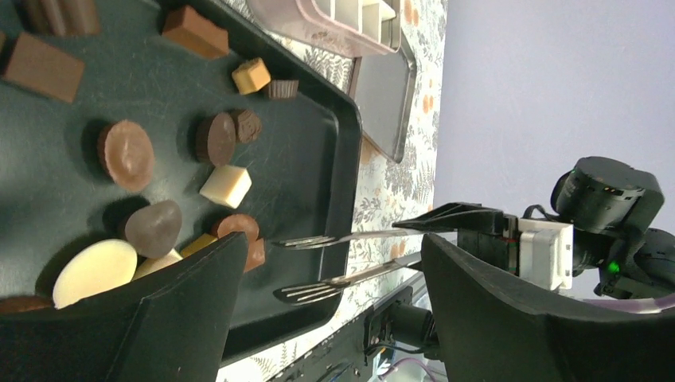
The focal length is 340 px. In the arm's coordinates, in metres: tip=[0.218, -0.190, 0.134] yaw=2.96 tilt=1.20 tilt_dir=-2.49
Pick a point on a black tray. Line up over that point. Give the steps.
Black tray: at (150, 85)
Where the gripper would land: (175, 215)
Offset right in the image: about -0.001 m
Offset up in the image: about 0.077 m
Image right, in the arm's axes = (cos(yaw), sin(yaw)) = (cos(2.96), sin(2.96)) = (-0.984, 0.181)
Image up, in the arm's axes = (-sin(yaw), cos(yaw)) = (-0.181, -0.984)
Move = offset right * image right + offset up * image up = -0.001 * (-0.984, 0.181) + 0.077 * (-0.181, -0.984) = (-0.013, -0.076) m
Goal = tip + move = (0.218, -0.190) + (-0.013, -0.076) = (0.205, -0.266) m
Length of the move = sqrt((-0.013)^2 + (-0.076)^2) = 0.077 m
Lined up before the move (within 0.02 m)? 0.077 >= 0.02, so no
